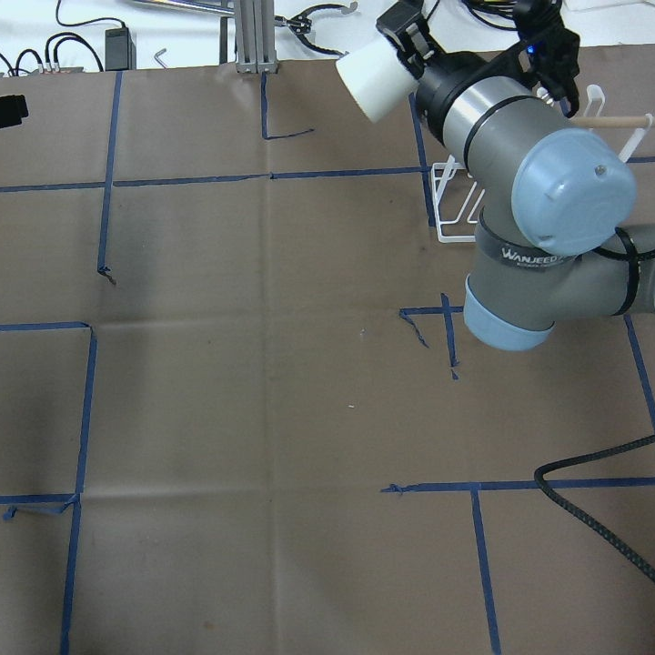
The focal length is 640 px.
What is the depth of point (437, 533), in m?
0.756
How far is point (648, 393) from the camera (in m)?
0.812
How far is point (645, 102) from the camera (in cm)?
99.9
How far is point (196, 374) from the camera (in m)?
0.859
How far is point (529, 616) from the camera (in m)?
0.716
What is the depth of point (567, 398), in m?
0.815
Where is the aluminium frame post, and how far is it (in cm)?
(254, 19), 97.0 cm
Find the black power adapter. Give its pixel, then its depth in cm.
(120, 50), 120.5 cm
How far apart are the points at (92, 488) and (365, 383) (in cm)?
37.4
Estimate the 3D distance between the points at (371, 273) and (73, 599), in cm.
57.2
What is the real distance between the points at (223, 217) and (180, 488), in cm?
40.2
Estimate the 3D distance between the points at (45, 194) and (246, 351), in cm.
41.6
